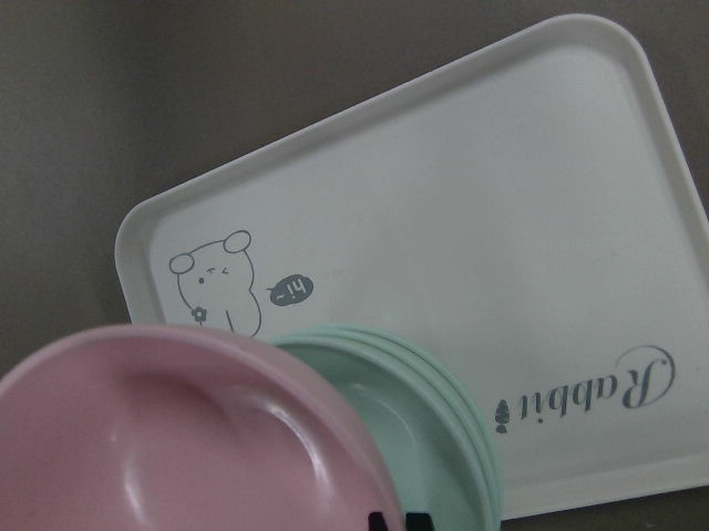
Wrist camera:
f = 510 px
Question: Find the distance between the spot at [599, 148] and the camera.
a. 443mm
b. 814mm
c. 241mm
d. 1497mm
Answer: c

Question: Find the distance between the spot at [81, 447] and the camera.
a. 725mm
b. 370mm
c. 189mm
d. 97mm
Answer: c

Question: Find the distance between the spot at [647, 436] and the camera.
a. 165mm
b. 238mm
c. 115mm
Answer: b

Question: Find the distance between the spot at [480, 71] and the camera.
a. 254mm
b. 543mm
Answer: a

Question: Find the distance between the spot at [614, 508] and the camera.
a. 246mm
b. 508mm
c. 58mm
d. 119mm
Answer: a

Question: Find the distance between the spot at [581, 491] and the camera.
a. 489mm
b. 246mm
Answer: b

